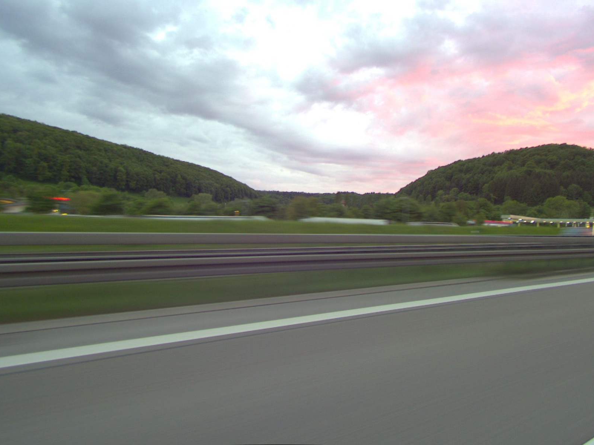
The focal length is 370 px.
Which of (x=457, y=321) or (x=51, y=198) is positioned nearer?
(x=457, y=321)

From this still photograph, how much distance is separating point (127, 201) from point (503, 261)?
229ft

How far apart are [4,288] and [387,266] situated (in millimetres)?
7236

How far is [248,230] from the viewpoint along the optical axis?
31190mm

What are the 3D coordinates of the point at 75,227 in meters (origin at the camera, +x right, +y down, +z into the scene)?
(-14.90, 0.35, 23.89)

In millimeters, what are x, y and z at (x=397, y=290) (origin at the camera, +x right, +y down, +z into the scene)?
(2285, 1509, 8484)

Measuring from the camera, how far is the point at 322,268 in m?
7.67

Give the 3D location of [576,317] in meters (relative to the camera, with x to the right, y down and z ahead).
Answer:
(4.96, 1.63, 6.74)

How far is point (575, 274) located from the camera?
42.6 ft

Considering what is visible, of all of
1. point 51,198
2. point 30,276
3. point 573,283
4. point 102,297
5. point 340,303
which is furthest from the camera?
point 51,198

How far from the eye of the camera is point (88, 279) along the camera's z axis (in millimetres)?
5293

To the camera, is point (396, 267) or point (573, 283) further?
point (573, 283)

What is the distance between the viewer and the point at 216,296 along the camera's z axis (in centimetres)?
667

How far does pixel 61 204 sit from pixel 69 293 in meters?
67.7

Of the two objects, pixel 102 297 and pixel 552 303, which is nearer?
pixel 102 297

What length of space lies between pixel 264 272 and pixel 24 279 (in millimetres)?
3757

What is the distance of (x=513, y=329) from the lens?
577cm

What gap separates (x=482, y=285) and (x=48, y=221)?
1001 inches

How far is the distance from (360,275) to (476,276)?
3.74 meters

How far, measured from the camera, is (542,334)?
18.3 feet

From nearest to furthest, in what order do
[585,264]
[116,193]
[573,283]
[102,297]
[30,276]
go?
[30,276]
[102,297]
[573,283]
[585,264]
[116,193]

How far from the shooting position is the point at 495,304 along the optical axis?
7619 millimetres

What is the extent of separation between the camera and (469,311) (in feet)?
22.8
